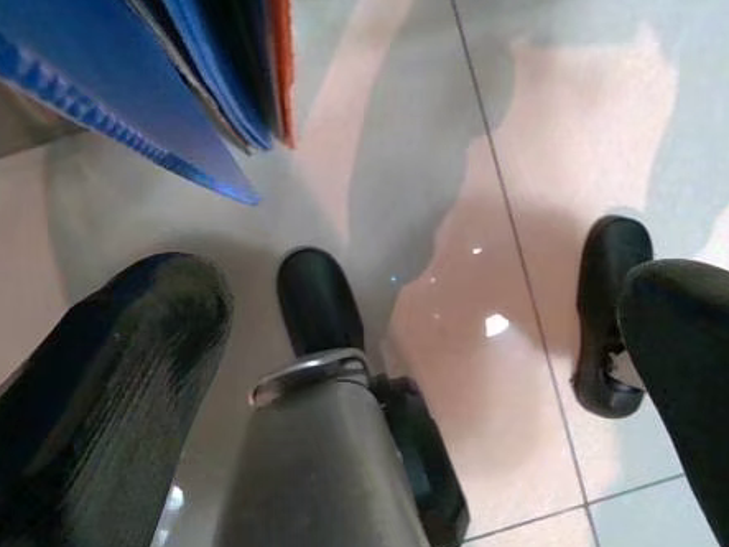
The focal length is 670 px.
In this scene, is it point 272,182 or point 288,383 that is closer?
point 288,383

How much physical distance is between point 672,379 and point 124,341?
7.1 cm

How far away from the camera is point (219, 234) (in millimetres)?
624

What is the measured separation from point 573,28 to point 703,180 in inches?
7.73

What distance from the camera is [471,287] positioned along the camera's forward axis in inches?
25.84

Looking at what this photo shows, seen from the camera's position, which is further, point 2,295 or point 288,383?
point 2,295

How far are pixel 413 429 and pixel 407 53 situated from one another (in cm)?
40.7

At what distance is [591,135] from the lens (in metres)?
0.635

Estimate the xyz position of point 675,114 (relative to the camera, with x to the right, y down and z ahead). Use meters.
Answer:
(0.302, -0.154, 0.636)

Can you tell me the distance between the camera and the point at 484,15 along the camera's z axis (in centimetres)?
61.6

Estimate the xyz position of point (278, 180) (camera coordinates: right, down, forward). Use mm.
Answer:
(-80, -87, 623)

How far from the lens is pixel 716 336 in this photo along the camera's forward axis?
79 mm

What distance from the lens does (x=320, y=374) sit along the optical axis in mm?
325

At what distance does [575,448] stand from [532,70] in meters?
0.369

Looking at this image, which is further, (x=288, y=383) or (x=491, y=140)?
(x=491, y=140)

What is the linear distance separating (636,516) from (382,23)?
1.764ft

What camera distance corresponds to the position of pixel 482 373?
2.152ft

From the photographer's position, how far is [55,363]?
69mm

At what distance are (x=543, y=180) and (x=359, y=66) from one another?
20.7 cm

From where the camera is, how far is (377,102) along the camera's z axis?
0.621 m

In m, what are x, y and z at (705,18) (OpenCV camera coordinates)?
(0.330, -0.246, 0.626)
